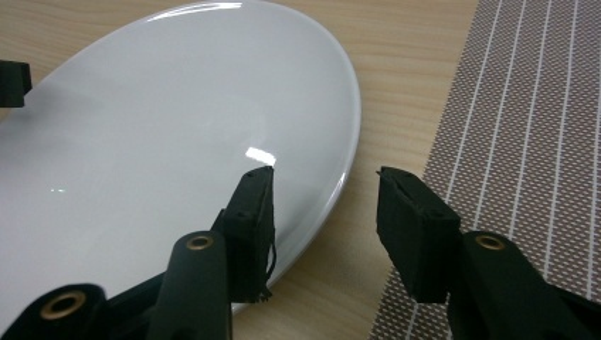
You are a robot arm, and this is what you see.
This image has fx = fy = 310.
What's the camera depth reading for pixel (482, 95)? No need to be exact.
Roughly 158 millimetres.
Give me the depth of pixel (98, 16). No need to be exact.
Roughly 285 millimetres from the viewpoint.
Pixel (166, 46) is less than 300 millimetres from camera, true? (Y/N)
Y
Please tell me the depth of pixel (183, 80) as seen from the camera. No need to be exact.
Pixel (183, 80) sits about 196 millimetres away.
Depth estimate for pixel (400, 91), please. No need to be exact.
170 millimetres from the camera.
Along the viewing direction, how far away is pixel (588, 189)? No need to be exact.
Pixel (588, 189) sits about 125 millimetres away.
Find the distance between pixel (126, 261) and the camera. No need to be exact.
145 millimetres, roughly.
